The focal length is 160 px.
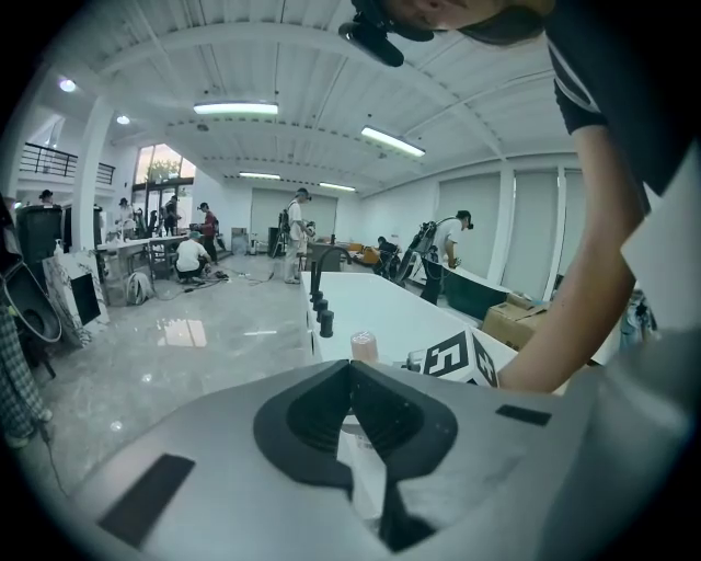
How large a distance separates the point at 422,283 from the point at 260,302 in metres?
3.219

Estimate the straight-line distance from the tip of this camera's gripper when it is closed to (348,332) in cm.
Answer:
50.6

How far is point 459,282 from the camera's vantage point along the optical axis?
2.436 metres

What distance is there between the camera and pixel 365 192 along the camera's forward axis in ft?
17.668

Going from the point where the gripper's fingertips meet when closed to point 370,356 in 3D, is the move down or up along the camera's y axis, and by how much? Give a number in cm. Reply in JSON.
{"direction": "down", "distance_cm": 3.5}

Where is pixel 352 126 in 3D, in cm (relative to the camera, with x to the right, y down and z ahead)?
(5.6, -279.2, 237.1)

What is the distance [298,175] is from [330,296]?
5089 mm

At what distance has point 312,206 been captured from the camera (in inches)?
202.65

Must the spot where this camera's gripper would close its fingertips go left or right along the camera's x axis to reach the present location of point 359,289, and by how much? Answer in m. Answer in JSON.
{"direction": "right", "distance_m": 0.065}

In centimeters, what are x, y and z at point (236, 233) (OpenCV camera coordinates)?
(-409.5, -169.9, 524.9)

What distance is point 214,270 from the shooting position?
320.0 cm

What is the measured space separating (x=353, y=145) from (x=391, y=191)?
2.416 metres

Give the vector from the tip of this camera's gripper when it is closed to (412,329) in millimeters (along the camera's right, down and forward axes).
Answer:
(263, 155, 561)

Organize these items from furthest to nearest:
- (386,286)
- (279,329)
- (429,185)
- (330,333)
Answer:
(429,185) → (279,329) → (386,286) → (330,333)

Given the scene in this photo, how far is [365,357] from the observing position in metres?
0.183

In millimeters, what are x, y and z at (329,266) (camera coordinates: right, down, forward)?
(-332, -232, 2745)

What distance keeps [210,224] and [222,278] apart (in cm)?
192.5

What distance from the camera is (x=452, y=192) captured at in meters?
3.194

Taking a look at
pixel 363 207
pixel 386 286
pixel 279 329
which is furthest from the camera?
pixel 363 207

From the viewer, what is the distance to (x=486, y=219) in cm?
261.7

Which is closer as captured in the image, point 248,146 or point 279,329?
point 279,329

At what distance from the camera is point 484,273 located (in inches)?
108.27

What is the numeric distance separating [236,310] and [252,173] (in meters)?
4.504

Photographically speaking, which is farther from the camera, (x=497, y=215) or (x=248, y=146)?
(x=248, y=146)

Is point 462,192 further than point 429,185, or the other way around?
point 429,185

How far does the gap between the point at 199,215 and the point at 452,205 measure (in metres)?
7.058

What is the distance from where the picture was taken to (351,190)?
5.032 meters
